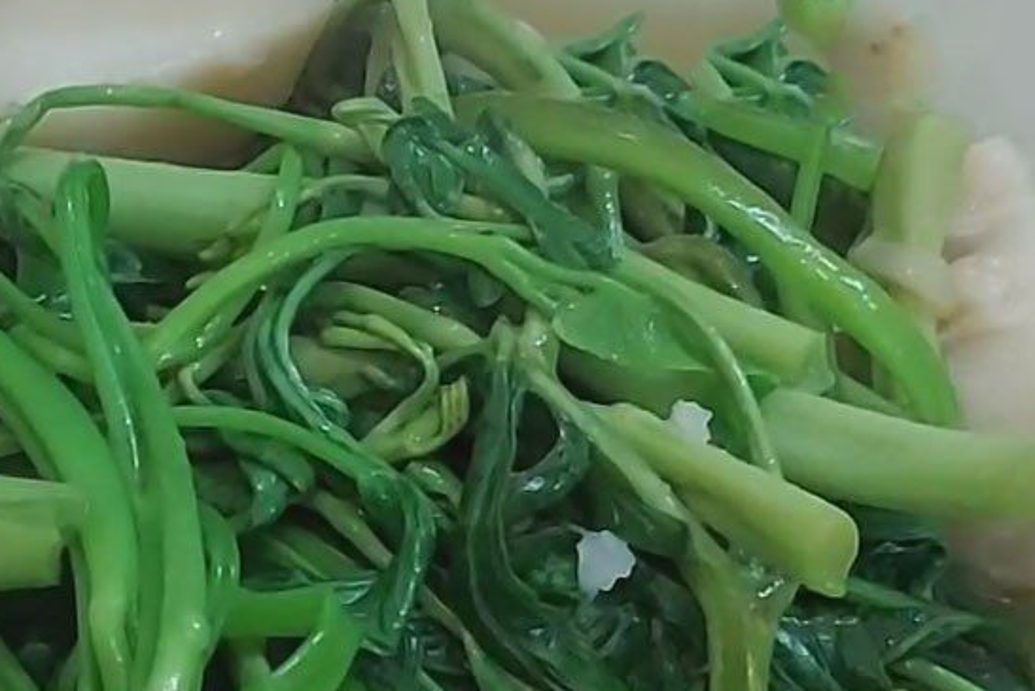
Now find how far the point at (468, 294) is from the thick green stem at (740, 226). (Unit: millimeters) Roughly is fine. 24 millimetres
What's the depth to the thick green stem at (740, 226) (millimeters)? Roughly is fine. 247 millimetres
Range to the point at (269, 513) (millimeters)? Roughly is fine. 232 millimetres
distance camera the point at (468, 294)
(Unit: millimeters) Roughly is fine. 242 millimetres
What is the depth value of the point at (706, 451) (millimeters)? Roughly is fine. 230 millimetres
